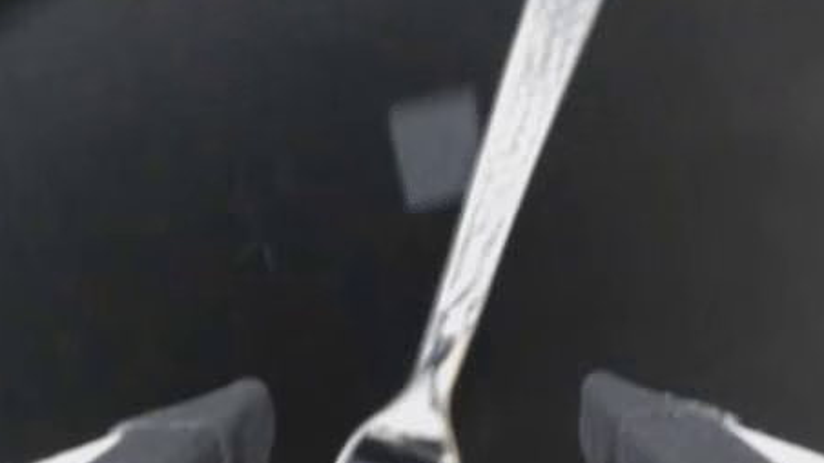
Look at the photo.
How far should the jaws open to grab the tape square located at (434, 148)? Approx. 0.7 inches.
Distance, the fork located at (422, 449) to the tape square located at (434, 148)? Approx. 2.5 inches.
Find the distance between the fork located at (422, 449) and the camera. Approx. 9.8 inches.
